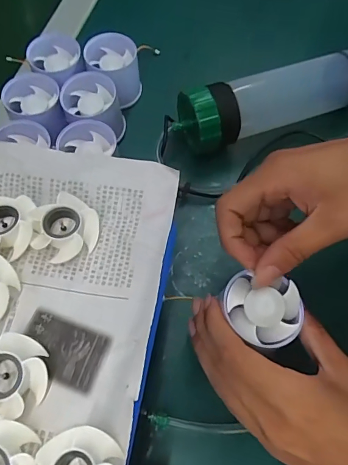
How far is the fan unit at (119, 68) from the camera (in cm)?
40.0
